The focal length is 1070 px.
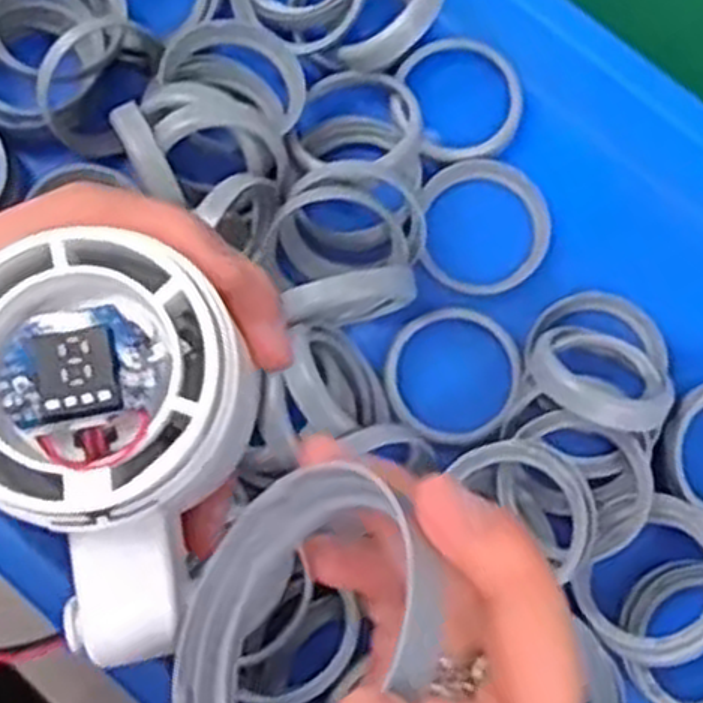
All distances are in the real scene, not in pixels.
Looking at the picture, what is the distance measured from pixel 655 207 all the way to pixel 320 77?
0.163 m

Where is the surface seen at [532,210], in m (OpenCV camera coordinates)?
(0.080, -0.062, 0.466)

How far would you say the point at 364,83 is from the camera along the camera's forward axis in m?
0.471

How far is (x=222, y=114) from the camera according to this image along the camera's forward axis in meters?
0.429

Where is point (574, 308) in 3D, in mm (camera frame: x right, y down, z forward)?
(96, -19, 454)

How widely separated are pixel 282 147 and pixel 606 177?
5.95 inches

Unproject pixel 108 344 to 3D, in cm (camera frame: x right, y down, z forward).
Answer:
(-4.6, -0.2, 20.9)

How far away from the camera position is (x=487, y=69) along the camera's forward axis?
1.598ft

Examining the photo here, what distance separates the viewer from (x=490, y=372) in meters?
0.474

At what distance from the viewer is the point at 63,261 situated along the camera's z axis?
0.210 metres

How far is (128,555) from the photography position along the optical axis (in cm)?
21.3

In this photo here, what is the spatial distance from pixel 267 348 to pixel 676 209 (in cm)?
29.4

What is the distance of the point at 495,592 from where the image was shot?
0.178 meters

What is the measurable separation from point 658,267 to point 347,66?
6.61 inches

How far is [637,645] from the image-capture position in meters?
0.414

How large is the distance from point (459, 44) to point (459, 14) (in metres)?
0.013

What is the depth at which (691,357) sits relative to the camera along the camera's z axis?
47.7cm
